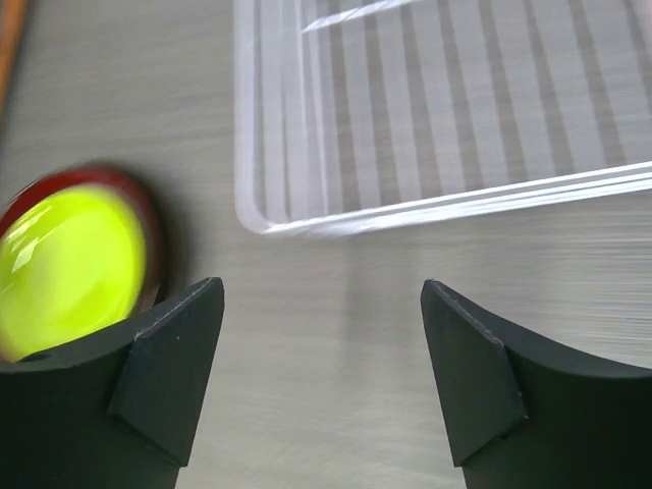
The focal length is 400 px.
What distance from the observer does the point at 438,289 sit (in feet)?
0.446

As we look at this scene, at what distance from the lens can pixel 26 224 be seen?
14.60 inches

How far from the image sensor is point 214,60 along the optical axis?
0.410 metres

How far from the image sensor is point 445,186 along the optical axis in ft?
1.021

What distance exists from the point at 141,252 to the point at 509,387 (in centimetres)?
32.4

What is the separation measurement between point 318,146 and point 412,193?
0.095 m

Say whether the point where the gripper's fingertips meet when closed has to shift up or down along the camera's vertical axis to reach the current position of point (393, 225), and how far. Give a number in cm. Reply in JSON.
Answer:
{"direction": "up", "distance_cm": 3.2}

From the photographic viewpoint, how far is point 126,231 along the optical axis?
345mm

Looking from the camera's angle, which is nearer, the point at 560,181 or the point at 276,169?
the point at 560,181

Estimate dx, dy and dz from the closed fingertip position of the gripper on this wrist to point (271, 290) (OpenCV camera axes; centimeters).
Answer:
(-4.4, 2.1, 18.6)

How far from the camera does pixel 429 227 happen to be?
1.012 ft

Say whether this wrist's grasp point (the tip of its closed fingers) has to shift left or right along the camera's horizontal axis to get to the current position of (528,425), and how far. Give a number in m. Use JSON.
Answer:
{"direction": "right", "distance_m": 0.040}

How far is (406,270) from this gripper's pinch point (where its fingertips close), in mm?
169

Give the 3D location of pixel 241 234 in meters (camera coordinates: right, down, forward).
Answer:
(-0.076, -0.008, 0.355)

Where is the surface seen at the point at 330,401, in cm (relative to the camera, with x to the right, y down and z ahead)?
(0.2, 11.9, 30.1)

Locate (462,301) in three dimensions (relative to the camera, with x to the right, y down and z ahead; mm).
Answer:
(40, 17, 120)

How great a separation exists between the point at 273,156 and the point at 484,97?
0.185 m

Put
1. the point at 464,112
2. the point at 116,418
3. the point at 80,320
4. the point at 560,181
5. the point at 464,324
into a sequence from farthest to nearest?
the point at 80,320 → the point at 464,112 → the point at 560,181 → the point at 464,324 → the point at 116,418

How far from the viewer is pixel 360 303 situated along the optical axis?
1.021ft

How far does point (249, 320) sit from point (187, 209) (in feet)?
0.411

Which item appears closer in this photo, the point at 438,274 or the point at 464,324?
the point at 464,324

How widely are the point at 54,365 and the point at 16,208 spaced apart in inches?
16.16

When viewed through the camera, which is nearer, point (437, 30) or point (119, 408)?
point (119, 408)

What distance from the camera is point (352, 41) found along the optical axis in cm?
36.6

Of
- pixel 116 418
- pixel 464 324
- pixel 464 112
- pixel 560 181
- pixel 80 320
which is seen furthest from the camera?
pixel 80 320

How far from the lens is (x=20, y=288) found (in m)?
0.362

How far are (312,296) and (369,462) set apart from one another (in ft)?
0.418
